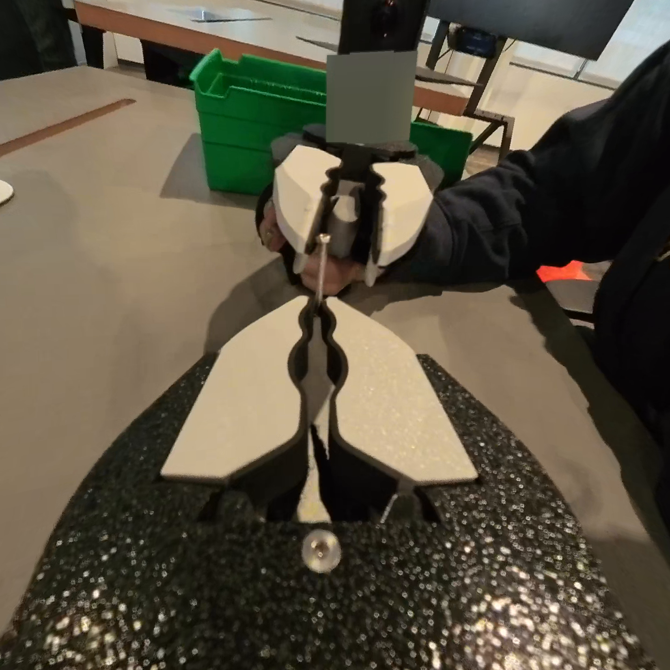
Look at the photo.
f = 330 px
depth of the surface at (185, 347): 203 millimeters
depth of the surface at (412, 281): 309 millimeters
depth of the surface at (304, 71): 437 millimeters
depth of the surface at (25, 231): 243 millimeters
depth of the surface at (317, 113): 301 millimeters
depth of the surface at (618, 518): 192 millimeters
